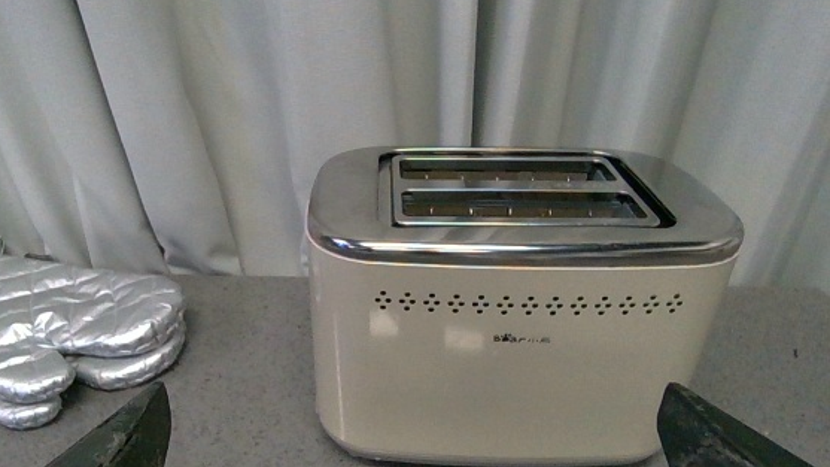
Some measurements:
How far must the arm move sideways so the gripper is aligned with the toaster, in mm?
right by 79 millimeters
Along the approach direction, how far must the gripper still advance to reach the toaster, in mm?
198 millimeters
